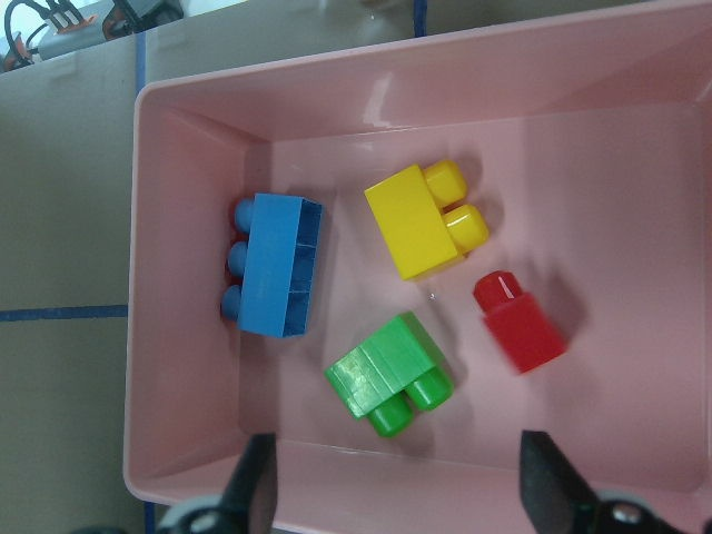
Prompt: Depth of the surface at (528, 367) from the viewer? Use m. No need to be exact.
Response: around 0.28 meters

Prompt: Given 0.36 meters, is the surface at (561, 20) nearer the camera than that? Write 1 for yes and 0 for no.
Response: 1

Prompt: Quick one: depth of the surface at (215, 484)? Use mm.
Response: around 307 millimeters

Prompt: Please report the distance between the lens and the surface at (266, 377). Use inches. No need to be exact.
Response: around 15 inches

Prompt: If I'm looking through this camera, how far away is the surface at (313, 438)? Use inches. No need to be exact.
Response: around 14 inches

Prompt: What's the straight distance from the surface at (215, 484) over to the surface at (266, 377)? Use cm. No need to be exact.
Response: around 9 centimeters

